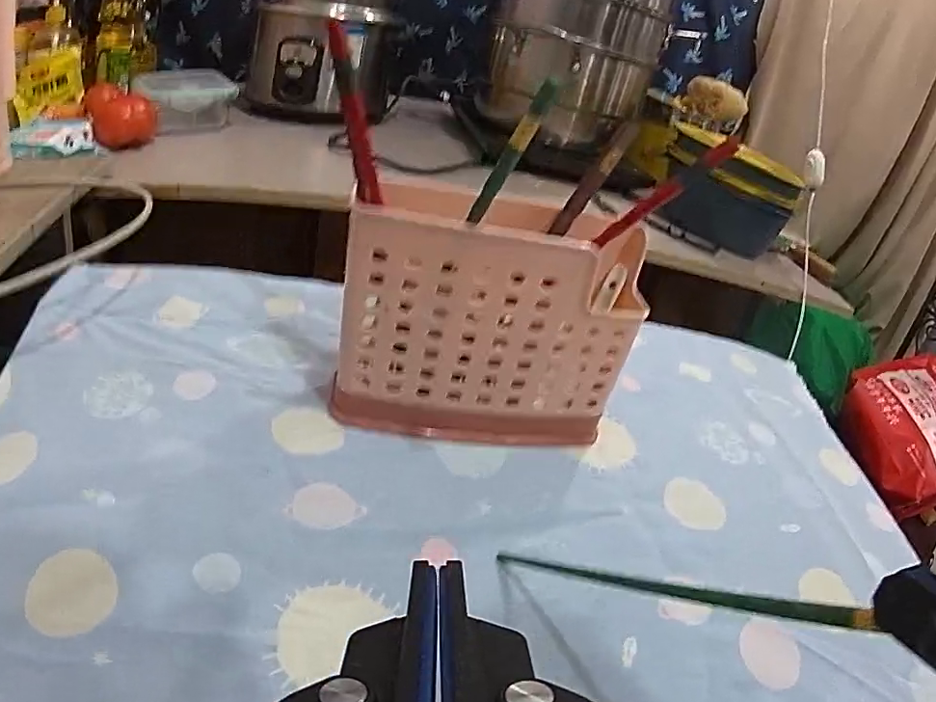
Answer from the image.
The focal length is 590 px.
Considering only width, is the pink basket at (x=471, y=334) narrow enough to pass between fingers opened to 8 cm?
[a] Yes
[b] No
[b]

If the robot picked up the pink basket at (x=471, y=334), which horizontal direction would it need to carry it to reach the light blue dotted cloth at (x=160, y=534)?
[a] right
[b] left
[b]

From the light blue dotted cloth at (x=160, y=534), which vertical direction in the image leads to the pink basket at (x=471, y=334)? Choose up or down.
[a] up
[b] down
[a]

